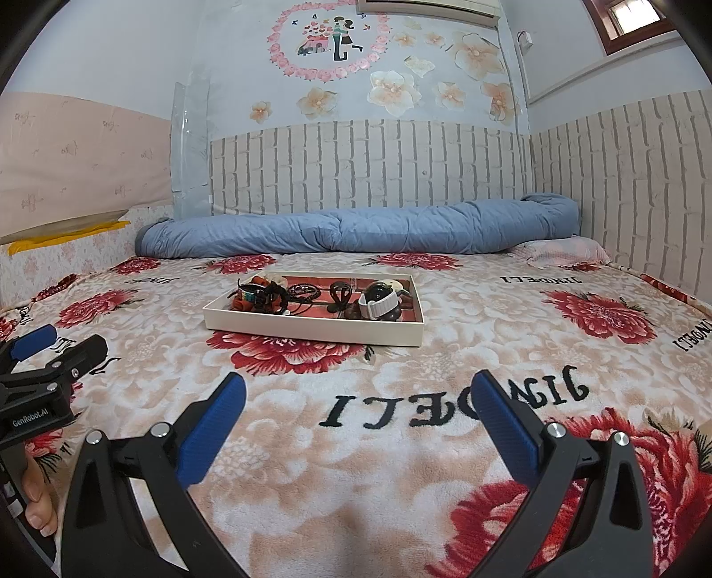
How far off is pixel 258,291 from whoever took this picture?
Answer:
Somewhere near 16.6 inches.
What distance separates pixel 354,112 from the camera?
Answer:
Estimated at 47.2 inches.
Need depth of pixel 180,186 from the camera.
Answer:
Maybe 51.4 inches.
